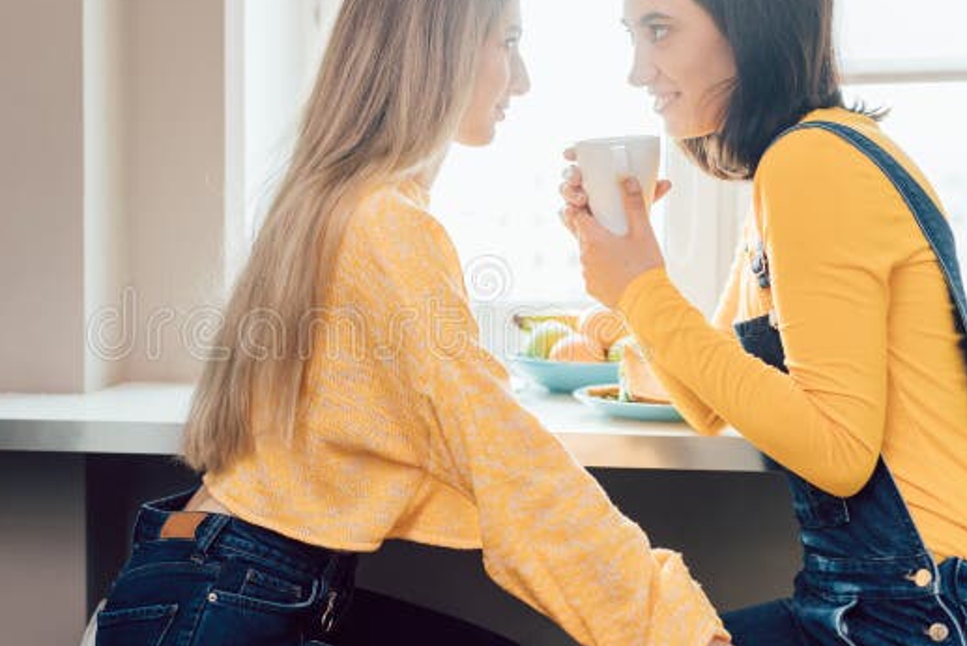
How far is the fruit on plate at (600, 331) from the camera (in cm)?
142.5
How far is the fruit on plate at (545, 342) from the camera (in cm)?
144.7
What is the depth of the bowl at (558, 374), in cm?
139.6
